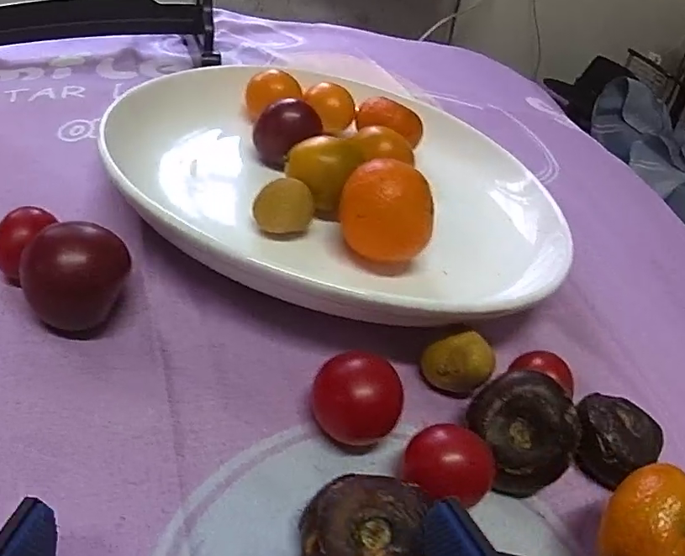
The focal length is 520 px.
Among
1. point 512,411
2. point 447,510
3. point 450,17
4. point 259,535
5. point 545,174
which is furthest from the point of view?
point 450,17

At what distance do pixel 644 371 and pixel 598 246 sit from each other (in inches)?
4.47

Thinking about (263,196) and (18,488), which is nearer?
(18,488)

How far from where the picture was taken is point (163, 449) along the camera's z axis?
14.6 cm

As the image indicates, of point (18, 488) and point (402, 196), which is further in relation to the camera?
point (402, 196)

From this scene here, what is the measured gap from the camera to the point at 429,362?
0.193m

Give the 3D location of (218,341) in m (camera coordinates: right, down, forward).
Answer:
(-0.046, 0.023, 0.185)

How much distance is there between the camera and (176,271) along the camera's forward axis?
0.679 feet

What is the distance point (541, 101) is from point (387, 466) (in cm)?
55.3

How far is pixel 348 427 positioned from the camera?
0.155 meters

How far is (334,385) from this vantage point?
15.8cm

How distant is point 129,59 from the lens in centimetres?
40.1

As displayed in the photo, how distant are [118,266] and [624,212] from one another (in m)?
0.401

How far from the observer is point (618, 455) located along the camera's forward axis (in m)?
0.171

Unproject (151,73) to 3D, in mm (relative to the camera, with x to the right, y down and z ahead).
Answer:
(-145, -173, 380)

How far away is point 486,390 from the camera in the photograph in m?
0.174

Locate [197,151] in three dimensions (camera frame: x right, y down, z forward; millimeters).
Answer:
(-79, -74, 281)

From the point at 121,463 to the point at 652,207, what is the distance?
51.2 centimetres

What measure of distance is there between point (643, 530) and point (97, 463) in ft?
0.551

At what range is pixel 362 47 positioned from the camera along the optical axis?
534 mm

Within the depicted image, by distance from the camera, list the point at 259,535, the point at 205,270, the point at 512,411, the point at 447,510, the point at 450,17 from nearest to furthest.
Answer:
1. the point at 447,510
2. the point at 259,535
3. the point at 512,411
4. the point at 205,270
5. the point at 450,17

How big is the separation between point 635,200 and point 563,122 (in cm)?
14.6

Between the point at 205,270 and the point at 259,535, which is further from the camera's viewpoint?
the point at 205,270
